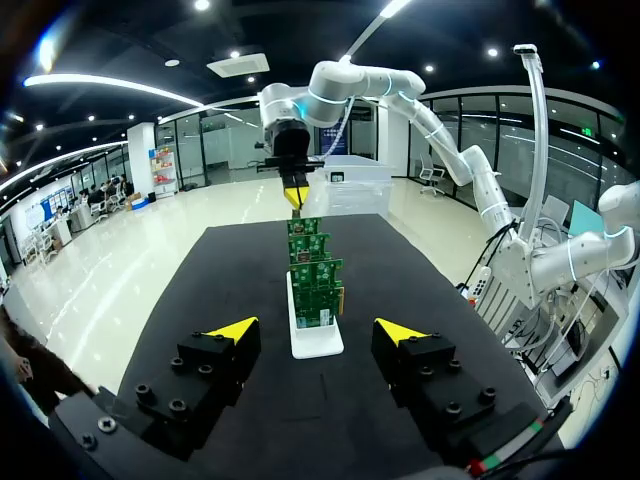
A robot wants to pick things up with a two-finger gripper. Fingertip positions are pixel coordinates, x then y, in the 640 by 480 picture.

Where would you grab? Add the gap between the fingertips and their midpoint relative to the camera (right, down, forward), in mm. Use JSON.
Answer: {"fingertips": [[285, 285], [347, 280]], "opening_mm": 81, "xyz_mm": [-6, 50, 266]}

